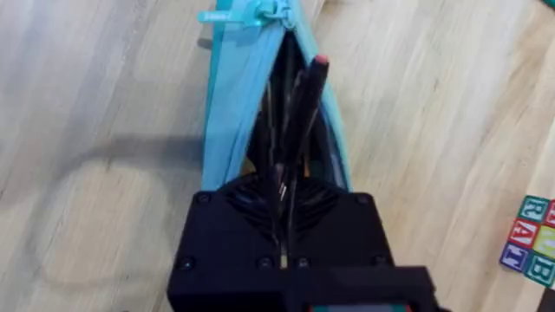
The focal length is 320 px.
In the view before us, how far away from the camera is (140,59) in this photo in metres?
0.260

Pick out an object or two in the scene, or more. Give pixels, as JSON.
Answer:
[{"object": "thin black pen", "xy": [299, 104]}]

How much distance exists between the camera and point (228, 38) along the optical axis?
9.44 inches

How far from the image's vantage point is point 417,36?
32.7 cm

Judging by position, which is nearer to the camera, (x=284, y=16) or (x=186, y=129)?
(x=284, y=16)

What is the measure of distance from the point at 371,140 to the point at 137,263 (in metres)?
0.246

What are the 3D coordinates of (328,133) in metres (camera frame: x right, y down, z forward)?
(0.032, -0.012, 0.220)

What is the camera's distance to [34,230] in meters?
0.250

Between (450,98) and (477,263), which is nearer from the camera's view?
(450,98)

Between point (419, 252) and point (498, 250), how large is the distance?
112 millimetres

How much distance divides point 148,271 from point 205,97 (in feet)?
0.523

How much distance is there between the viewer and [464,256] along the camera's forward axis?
36.8 centimetres

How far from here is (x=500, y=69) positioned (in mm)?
360

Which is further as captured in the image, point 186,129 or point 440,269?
point 440,269

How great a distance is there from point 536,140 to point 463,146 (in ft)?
0.356

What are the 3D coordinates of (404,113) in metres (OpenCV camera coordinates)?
(0.128, -0.040, 0.330)

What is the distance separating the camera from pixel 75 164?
254mm

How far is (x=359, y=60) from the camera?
31.1 cm
